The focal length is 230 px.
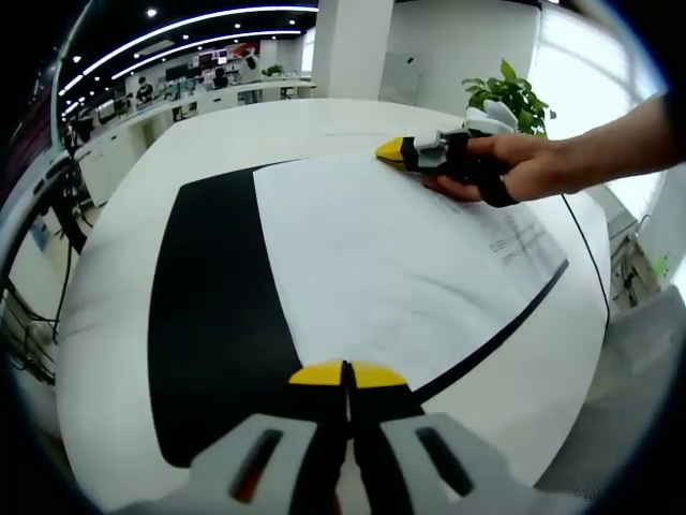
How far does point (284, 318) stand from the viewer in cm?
14.0

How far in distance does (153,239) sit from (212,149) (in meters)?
0.257

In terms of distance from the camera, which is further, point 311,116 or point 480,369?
point 311,116

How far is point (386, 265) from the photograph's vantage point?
175 mm

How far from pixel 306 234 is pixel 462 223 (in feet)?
0.543

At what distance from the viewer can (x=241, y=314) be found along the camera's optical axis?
0.451ft

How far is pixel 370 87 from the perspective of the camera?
92.43 inches

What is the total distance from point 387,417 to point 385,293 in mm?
98

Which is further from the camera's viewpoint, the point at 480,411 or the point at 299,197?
the point at 299,197

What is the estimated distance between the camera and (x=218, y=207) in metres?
0.215

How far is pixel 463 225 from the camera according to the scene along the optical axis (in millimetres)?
220

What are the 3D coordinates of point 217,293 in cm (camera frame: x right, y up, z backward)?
(-9.5, -2.7, -14.6)

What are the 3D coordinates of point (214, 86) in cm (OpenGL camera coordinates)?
(-193.4, 252.7, -218.7)

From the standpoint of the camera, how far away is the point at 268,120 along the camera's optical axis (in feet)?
1.608

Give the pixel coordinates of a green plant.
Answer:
(508, 96)

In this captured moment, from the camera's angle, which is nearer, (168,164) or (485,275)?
(485,275)

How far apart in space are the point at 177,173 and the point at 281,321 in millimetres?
326

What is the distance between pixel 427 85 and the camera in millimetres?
2214
